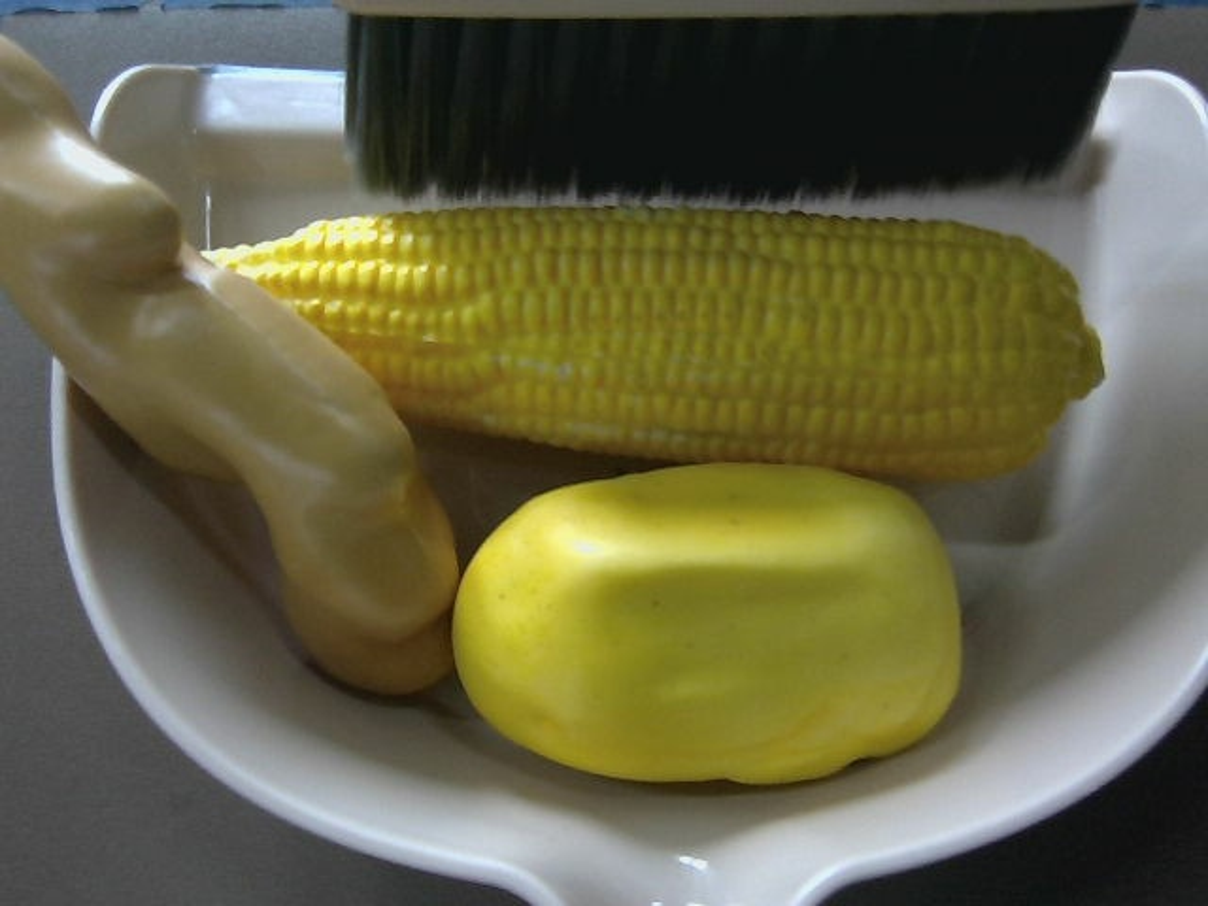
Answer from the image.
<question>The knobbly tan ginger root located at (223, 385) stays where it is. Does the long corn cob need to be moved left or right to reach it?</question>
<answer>left</answer>
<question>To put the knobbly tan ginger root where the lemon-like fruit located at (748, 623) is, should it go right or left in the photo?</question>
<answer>right</answer>
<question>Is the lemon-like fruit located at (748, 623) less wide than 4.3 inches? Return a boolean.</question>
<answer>true</answer>
